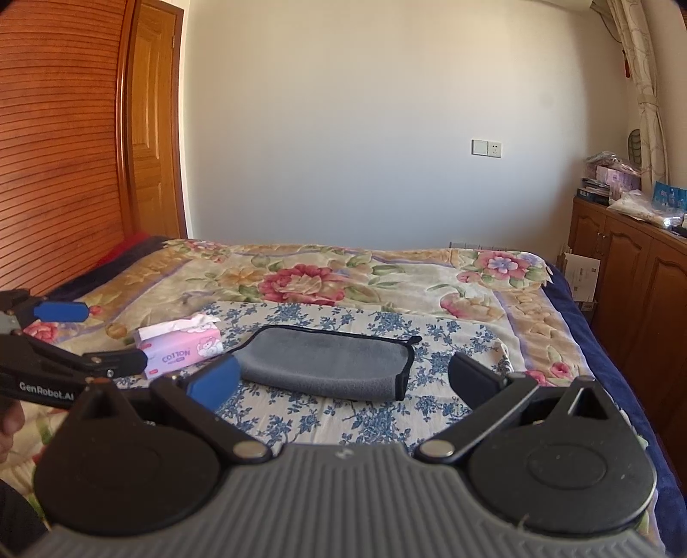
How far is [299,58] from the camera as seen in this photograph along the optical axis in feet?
5.05

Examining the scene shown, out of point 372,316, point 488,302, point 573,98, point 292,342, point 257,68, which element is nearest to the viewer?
point 292,342

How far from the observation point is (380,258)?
105.5 cm

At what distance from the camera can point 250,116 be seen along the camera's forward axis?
1.73 metres

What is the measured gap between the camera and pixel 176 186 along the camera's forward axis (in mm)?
1885

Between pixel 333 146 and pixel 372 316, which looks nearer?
pixel 372 316

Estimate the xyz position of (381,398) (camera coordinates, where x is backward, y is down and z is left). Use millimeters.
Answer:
(-429, 167, -52)

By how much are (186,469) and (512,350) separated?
654 mm

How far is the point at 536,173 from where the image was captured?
4.956 ft

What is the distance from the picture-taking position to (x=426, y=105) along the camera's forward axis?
4.999 feet

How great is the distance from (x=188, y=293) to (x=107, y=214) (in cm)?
49.1

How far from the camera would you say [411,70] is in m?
1.46

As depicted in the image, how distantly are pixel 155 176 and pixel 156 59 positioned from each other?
0.82 meters

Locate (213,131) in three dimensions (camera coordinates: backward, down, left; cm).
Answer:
(-180.5, -99.0, 87.3)

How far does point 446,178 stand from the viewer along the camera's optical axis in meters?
1.65

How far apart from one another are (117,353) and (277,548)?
0.619ft

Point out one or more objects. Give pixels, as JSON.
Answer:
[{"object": "wooden wardrobe", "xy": [65, 150]}]

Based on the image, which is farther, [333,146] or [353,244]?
[353,244]
